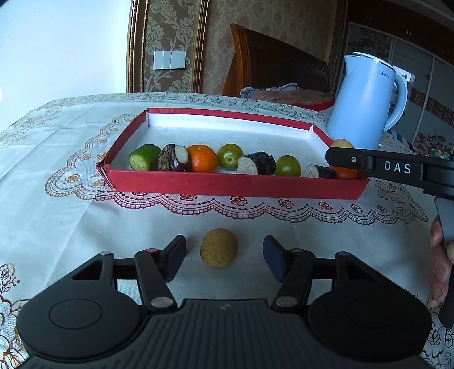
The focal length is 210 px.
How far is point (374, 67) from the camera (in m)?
0.320
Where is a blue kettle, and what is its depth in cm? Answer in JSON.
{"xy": [366, 102], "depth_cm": 37.1}
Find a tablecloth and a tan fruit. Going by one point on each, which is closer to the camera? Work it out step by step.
Tablecloth: at (57, 204), depth ≈ 17.6 cm
Tan fruit: at (218, 247), depth ≈ 14.8 cm
Depths: 14.8 < 17.6
Answer: tan fruit
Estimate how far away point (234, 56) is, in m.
1.099
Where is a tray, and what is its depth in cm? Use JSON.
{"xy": [233, 186], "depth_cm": 21.5}
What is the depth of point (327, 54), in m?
2.120
